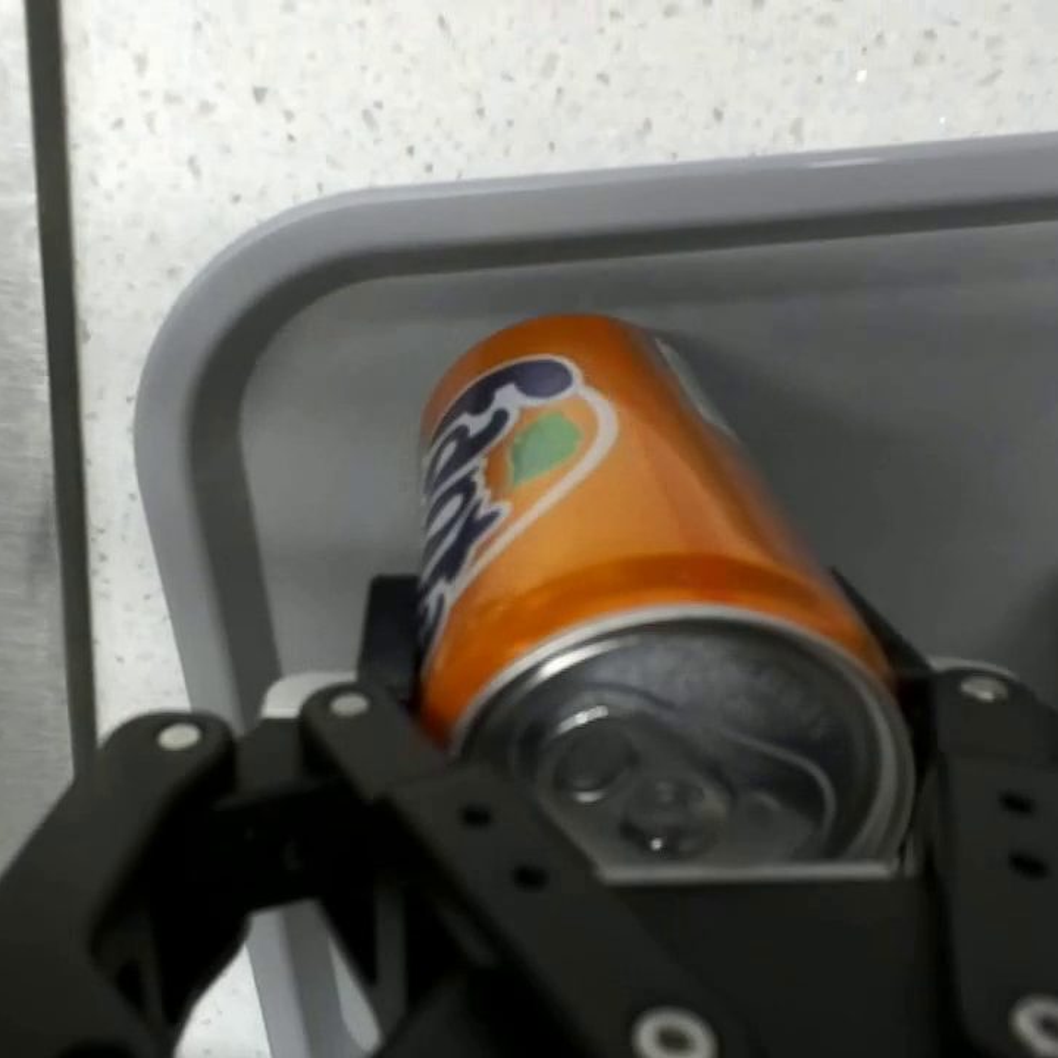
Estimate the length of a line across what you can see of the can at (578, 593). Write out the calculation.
Physical size ≈ 5.5 cm
Edge pixels: (419, 599), (833, 584)
Apparent size = √((833 − 419)² + (599 − 584)²) = 414 px
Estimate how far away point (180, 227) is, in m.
0.219
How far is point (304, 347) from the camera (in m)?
0.229
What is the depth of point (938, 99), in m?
0.206
